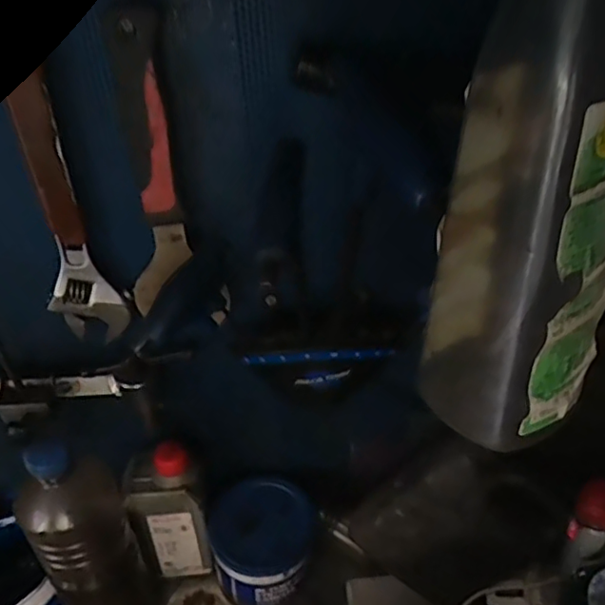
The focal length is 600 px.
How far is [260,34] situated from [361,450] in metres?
0.398

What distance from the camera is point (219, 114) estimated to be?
420 millimetres

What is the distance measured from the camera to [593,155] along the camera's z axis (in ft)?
0.570

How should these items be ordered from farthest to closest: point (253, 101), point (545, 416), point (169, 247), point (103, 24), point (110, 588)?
point (110, 588), point (169, 247), point (253, 101), point (103, 24), point (545, 416)

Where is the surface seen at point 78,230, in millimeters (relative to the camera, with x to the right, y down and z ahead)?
(-167, -53, 453)

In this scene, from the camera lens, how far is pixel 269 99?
16.29 inches

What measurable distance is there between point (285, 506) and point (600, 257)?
48.7cm

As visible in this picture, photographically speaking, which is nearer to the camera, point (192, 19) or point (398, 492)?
point (192, 19)

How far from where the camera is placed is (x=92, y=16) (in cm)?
37.1

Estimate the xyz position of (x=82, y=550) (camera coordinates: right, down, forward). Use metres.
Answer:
(-0.173, 0.195, 0.471)

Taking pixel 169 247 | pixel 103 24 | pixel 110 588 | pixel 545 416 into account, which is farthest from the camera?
pixel 110 588

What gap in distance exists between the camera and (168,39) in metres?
0.398

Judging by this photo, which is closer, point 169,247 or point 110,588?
point 169,247

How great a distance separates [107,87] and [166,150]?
53 mm

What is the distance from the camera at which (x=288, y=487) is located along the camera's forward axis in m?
0.621

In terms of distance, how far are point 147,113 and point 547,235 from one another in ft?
0.984

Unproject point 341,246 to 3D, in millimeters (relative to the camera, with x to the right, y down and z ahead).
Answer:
(27, -37, 408)

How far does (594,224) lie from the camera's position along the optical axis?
0.621 ft

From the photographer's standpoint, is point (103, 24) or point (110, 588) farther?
point (110, 588)

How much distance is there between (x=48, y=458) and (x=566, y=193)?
396 millimetres

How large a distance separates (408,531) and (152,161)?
390mm

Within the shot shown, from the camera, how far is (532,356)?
20.7 cm

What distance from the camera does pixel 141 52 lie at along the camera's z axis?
0.379 m
